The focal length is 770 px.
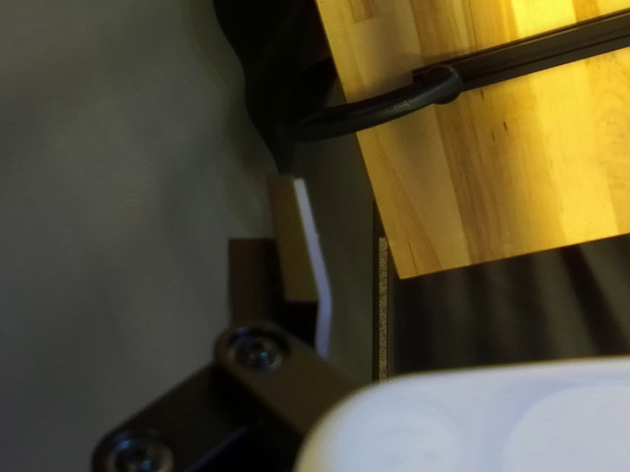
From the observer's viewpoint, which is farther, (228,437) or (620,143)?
(620,143)

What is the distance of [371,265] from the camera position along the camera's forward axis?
603 millimetres

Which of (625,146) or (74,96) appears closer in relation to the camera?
(74,96)

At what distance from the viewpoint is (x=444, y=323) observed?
60.4cm

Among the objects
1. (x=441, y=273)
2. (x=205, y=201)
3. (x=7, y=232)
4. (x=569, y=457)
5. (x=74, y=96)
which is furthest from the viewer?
(x=441, y=273)

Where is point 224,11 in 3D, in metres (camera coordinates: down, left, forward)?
(-0.164, 0.066, 0.554)

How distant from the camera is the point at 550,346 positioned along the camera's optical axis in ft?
1.896

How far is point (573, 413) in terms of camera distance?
0.260ft

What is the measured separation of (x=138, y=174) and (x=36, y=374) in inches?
5.91

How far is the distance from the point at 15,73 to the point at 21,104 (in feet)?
0.053

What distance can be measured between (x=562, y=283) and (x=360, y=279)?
0.466 feet

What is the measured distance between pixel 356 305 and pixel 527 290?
12.5 cm

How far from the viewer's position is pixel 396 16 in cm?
52.4

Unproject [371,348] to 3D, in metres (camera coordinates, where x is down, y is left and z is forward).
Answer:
(0.090, -0.043, 0.634)

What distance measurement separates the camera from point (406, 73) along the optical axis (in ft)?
1.765

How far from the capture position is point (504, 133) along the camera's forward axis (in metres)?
0.554

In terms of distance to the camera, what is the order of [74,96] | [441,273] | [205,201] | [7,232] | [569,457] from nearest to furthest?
[569,457], [7,232], [74,96], [205,201], [441,273]

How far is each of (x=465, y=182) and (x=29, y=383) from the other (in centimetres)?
35.1

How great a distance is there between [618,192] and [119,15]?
35.8cm

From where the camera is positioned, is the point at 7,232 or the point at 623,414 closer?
the point at 623,414

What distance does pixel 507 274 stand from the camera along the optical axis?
59.4cm

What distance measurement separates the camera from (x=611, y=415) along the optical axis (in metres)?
0.080

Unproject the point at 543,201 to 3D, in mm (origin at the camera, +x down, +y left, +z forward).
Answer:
(-25, -158, 573)
